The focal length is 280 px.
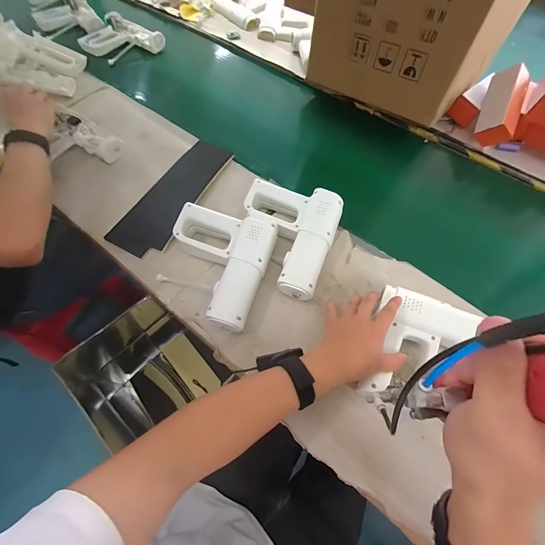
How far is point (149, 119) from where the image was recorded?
709 mm

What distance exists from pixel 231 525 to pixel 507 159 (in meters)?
0.977

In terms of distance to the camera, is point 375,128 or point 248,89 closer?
point 375,128

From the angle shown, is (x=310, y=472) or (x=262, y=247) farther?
(x=310, y=472)

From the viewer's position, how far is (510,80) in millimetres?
660

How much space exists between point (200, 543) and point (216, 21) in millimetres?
1418

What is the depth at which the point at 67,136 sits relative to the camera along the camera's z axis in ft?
2.260

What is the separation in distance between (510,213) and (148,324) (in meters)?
1.177

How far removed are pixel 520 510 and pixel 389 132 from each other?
2.848 ft

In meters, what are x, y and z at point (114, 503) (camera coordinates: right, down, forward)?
(-0.139, 0.204, 0.248)

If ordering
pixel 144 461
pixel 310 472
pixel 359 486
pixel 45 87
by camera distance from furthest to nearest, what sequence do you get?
pixel 45 87 > pixel 310 472 > pixel 359 486 > pixel 144 461

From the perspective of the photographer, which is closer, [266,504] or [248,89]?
[266,504]

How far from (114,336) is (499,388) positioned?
1.108m

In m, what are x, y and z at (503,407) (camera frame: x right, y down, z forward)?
(0.115, 0.067, 0.140)

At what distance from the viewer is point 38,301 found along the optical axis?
0.681 m

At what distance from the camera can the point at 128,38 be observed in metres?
0.925

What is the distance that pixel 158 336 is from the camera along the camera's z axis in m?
1.094

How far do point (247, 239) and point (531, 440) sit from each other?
411mm

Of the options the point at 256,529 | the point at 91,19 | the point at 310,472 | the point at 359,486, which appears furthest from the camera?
the point at 91,19

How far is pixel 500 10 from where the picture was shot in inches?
22.31

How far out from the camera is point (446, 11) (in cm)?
53.1

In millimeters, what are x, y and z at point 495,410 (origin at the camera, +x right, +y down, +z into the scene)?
(112, 70, 142)

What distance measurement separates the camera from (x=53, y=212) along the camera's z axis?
50.2 centimetres
